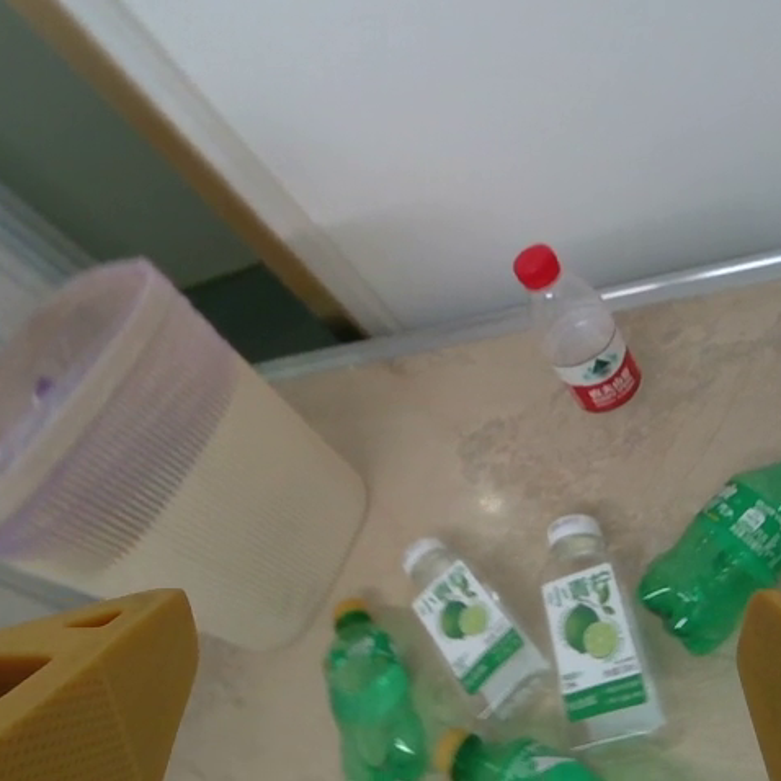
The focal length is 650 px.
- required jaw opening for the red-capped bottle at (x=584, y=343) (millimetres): 58
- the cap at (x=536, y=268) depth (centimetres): 45.8
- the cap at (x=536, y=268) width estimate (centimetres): 3.1
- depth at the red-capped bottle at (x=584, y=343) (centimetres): 49.7
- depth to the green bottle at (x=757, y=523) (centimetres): 38.5
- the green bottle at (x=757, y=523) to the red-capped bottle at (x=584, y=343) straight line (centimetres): 18.1
